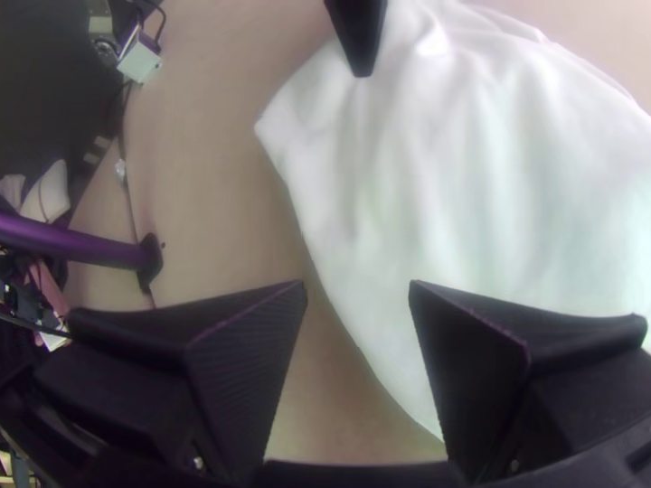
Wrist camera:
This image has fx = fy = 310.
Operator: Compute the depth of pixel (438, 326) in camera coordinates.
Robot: Around 8.0 centimeters.
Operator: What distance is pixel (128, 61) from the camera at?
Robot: I'd say 35.5 centimeters.
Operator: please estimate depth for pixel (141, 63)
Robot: Roughly 37.1 centimeters from the viewpoint.
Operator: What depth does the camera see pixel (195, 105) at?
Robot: 30.7 centimeters or so.
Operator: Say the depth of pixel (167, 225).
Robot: Maybe 29.4 centimeters.
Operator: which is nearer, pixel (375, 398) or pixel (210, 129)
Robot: Pretty sure it's pixel (375, 398).
